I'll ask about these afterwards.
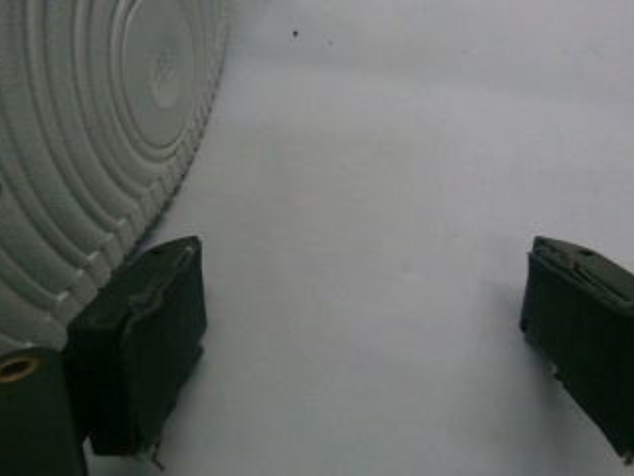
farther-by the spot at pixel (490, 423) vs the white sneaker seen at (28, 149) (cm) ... 2.3
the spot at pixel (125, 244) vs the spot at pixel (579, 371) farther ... spot at pixel (125, 244)
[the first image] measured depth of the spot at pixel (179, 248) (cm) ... 8.6
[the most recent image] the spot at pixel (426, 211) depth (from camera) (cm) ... 12.1
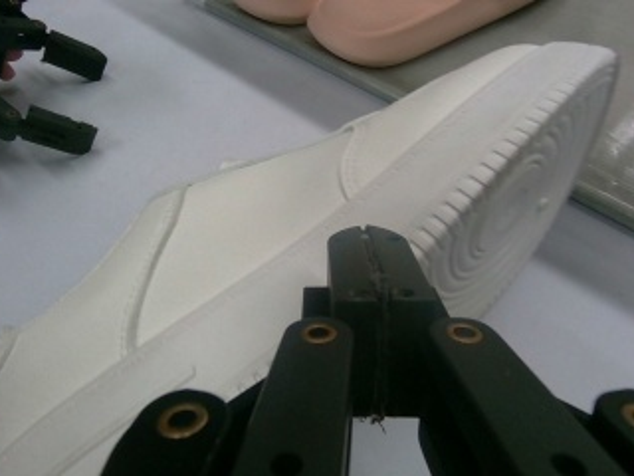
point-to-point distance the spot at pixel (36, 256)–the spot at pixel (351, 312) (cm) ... 24.9
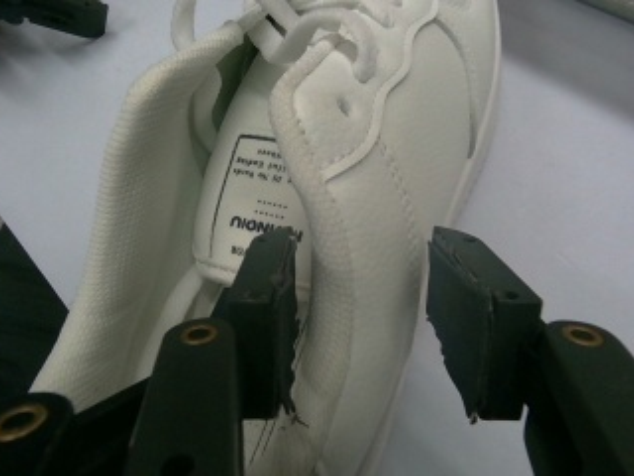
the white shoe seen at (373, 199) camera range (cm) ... 11.0
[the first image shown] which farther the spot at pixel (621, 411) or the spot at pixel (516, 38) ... spot at pixel (516, 38)
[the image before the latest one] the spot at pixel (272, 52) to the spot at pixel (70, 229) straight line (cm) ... 19.6
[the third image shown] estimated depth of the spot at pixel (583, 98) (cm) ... 18.6
